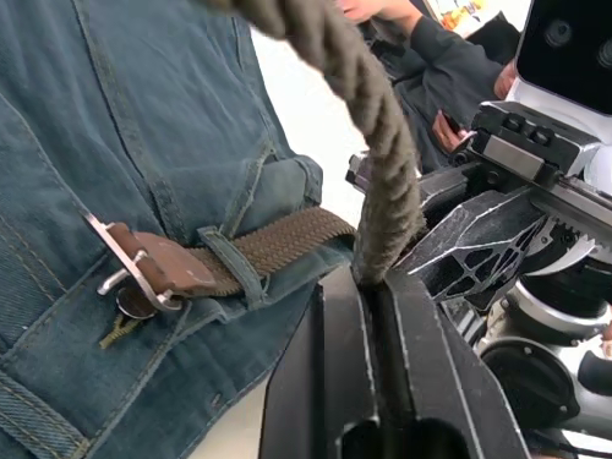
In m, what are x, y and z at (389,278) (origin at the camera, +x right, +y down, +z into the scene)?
(0.014, 0.008, 0.082)

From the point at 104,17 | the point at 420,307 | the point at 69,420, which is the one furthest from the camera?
the point at 104,17

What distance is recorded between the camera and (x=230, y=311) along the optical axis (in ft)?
0.82

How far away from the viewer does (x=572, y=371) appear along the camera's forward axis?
28.8cm

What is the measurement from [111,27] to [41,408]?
0.21 metres

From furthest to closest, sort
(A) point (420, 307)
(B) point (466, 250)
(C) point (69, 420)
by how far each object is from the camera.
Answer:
(C) point (69, 420) → (B) point (466, 250) → (A) point (420, 307)

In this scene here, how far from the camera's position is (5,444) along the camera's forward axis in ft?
0.51

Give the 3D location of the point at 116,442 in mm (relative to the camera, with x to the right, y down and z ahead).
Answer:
(-72, 81, 182)

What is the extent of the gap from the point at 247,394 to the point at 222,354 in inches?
0.97

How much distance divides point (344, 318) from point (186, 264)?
163 mm

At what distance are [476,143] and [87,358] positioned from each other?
0.529 feet

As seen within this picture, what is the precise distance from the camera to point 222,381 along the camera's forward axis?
0.23m

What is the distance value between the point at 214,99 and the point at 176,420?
22.0 cm

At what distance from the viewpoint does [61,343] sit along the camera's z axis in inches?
7.05

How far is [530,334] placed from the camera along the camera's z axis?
299 millimetres

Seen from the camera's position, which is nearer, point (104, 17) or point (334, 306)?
point (334, 306)

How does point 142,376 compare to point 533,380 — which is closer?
point 142,376

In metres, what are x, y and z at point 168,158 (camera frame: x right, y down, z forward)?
(-0.077, -0.039, 0.275)

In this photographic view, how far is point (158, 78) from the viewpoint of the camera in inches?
11.90

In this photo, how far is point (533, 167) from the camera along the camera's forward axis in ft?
0.47

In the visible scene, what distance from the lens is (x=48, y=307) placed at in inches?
7.06

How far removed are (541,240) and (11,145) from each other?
0.678 feet
